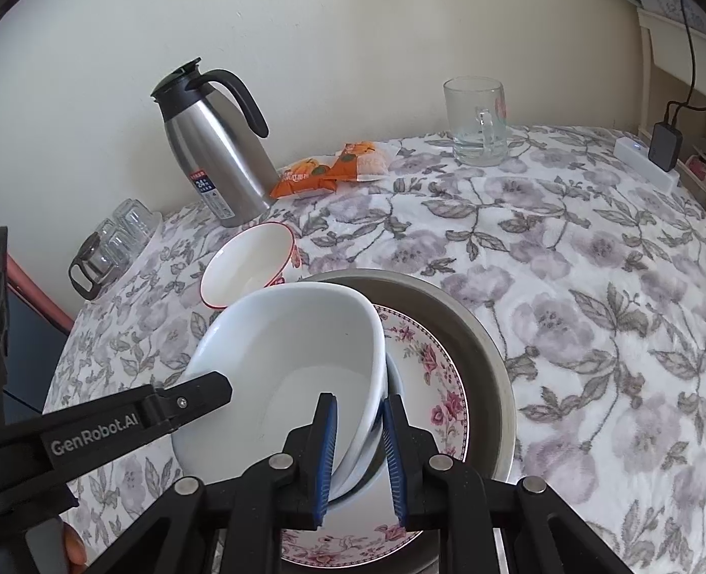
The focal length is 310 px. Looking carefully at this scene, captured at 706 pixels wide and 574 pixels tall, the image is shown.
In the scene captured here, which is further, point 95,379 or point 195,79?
point 95,379

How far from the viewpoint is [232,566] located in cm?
3.6

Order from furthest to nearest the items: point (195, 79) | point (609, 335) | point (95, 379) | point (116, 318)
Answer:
point (116, 318) > point (95, 379) > point (195, 79) > point (609, 335)

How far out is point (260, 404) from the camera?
167 mm

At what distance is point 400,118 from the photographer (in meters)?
0.495

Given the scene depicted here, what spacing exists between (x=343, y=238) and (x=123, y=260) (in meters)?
0.495

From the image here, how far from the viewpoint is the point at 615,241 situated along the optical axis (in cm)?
24.0

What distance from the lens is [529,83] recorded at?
1.296ft

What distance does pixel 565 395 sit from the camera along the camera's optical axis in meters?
0.182

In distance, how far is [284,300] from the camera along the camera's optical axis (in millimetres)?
164

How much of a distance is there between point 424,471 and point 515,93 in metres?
0.592

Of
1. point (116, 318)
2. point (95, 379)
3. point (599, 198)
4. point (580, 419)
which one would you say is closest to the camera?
point (580, 419)

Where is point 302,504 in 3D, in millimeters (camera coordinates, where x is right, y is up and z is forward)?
(-12, -51, 59)

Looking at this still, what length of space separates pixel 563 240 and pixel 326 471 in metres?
0.300

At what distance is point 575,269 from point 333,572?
305mm

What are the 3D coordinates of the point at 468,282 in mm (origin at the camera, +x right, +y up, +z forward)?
(105, 6, 272)

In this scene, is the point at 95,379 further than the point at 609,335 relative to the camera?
Yes

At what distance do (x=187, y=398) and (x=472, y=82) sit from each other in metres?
0.455

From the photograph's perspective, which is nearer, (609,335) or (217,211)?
(609,335)

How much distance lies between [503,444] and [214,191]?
1.523ft

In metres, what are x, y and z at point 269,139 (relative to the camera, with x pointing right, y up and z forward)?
(-0.158, 0.287, 0.534)

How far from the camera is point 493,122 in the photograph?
318 millimetres

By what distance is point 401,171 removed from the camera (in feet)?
1.358
